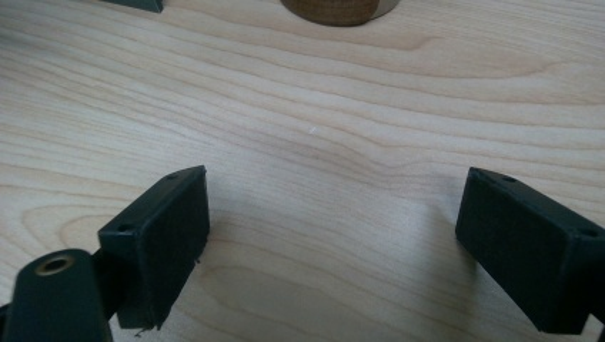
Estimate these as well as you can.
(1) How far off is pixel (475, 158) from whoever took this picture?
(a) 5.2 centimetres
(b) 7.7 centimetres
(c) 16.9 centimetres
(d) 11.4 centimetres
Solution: d
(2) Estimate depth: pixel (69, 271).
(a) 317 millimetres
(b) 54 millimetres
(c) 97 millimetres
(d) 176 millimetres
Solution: b
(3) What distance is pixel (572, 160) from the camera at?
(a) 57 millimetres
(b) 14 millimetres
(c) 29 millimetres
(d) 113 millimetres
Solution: d
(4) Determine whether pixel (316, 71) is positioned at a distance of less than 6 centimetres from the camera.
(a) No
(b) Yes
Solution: a
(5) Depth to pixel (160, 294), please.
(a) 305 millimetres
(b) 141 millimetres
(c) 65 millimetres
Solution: c
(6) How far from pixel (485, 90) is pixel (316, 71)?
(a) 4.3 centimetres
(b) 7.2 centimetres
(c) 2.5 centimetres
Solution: b
